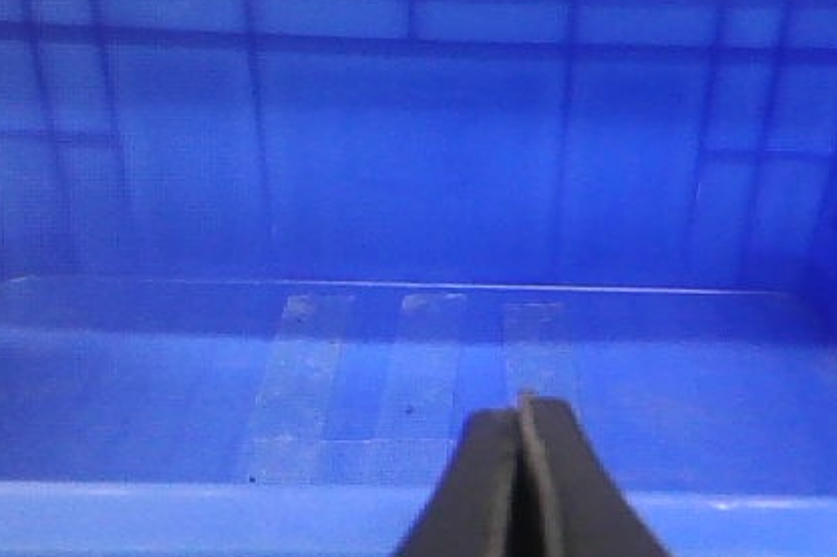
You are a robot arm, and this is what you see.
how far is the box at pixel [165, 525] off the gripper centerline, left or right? Left 5 centimeters
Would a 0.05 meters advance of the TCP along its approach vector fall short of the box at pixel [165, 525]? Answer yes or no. No
